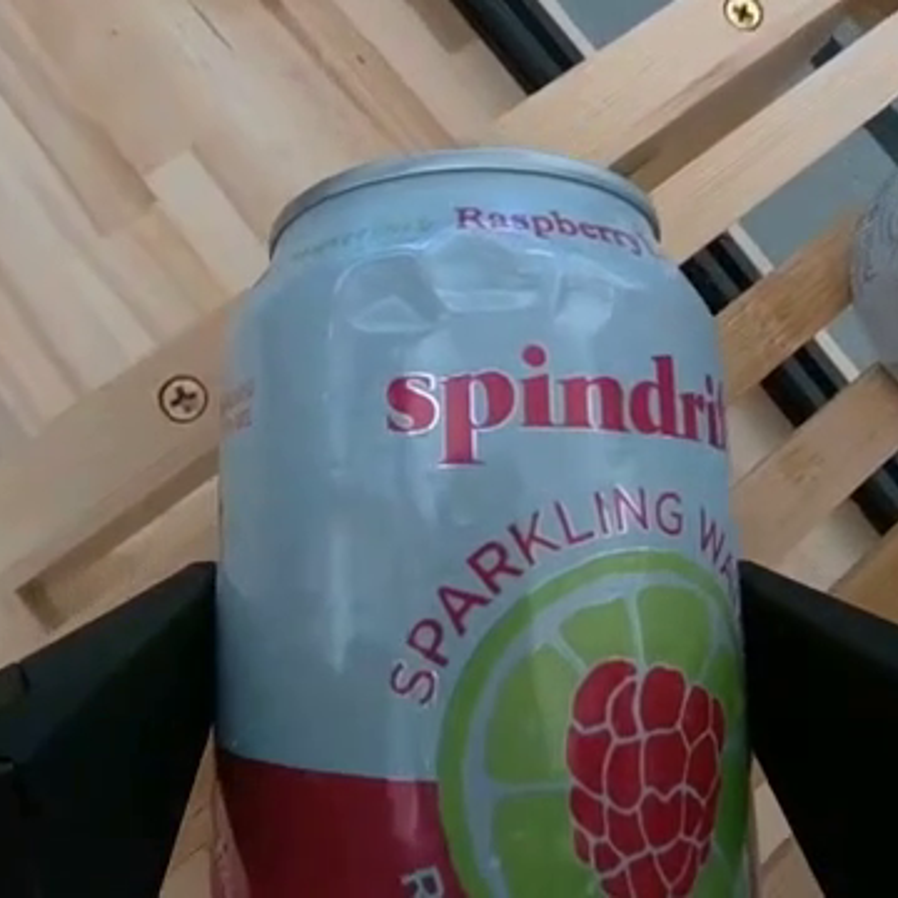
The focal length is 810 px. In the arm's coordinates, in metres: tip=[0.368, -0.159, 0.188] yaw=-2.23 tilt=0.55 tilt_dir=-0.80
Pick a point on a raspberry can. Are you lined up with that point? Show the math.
Raspberry can: pixel (472, 550)
Going straight down, the gripper lands at: (478, 589)
Gap right in the picture ≈ -0.007 m
Gap up in the picture ≈ 0.003 m
Picture right, in the arm's axes = (cos(yaw), sin(yaw)) = (cos(-2.23), sin(-2.23)) = (-0.612, -0.790)
Picture up, in the arm's axes = (-sin(yaw), cos(yaw)) = (0.790, -0.612)
Move = gap right × picture right + gap up × picture up = -0.007 × (-0.612, -0.790) + 0.003 × (0.790, -0.612) = (0.007, 0.004) m
Goal = tip + move = (0.368, -0.159) + (0.007, 0.004) = (0.375, -0.155) m
Distance to move = √(0.007² + 0.004²) = 0.008 m
Lined up (within 0.02 m)? 0.008 < 0.02, so yes
